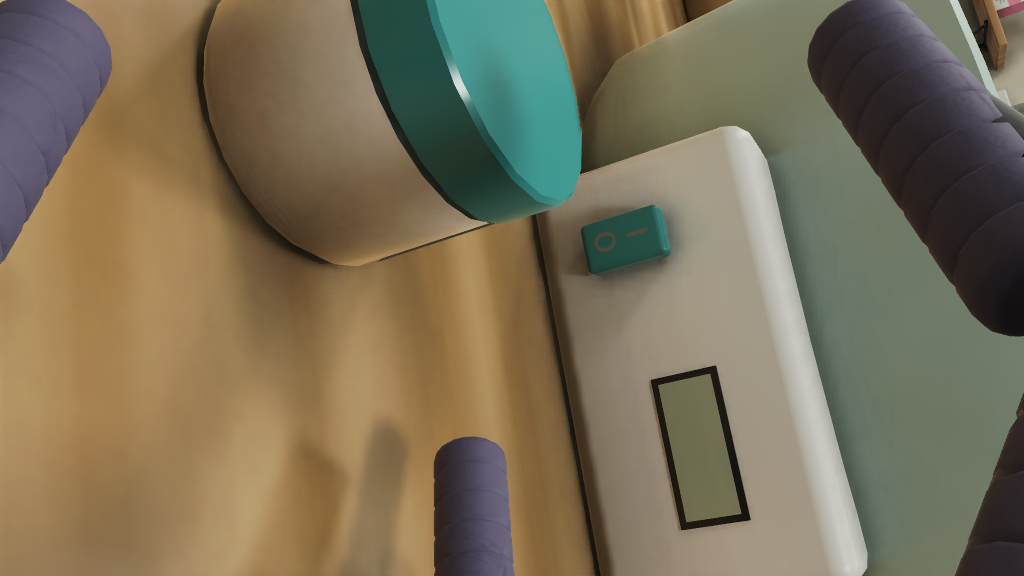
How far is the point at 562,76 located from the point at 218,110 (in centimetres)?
7.2

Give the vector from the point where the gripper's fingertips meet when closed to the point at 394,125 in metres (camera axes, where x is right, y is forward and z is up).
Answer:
(-0.013, 0.016, 0.017)

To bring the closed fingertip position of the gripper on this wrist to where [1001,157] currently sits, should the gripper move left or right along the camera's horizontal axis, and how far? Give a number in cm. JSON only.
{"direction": "right", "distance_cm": 5.3}

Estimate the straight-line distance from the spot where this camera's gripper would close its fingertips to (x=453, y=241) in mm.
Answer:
106

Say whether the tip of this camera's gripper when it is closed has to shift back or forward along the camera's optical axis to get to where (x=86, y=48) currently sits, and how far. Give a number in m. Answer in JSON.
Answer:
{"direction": "back", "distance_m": 0.030}

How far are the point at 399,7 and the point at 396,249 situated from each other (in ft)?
0.172

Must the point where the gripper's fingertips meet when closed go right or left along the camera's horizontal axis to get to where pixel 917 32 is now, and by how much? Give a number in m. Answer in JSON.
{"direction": "right", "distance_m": 0.053}

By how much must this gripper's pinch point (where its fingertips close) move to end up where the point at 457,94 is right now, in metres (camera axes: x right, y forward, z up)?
(-0.002, 0.009, 0.020)

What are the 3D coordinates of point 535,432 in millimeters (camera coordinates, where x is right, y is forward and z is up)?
(7, 250, -42)

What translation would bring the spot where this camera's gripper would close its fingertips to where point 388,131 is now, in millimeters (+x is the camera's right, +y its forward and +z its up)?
(-14, 16, 16)

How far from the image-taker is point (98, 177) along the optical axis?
13.3cm

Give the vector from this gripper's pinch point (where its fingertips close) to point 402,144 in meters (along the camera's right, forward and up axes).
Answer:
(-0.012, 0.017, 0.014)

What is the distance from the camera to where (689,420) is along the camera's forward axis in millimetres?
253

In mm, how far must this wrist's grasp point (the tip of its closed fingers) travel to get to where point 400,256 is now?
81

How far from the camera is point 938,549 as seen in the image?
0.245 metres

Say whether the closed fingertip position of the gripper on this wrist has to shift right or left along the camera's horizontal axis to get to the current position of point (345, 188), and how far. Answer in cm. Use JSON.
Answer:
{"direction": "left", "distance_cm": 2.3}

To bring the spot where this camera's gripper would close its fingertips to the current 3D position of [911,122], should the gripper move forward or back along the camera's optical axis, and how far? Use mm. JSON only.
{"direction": "back", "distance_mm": 39}

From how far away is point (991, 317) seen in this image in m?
0.080

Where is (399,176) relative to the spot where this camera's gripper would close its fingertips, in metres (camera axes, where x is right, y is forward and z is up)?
(-0.013, 0.022, 0.009)
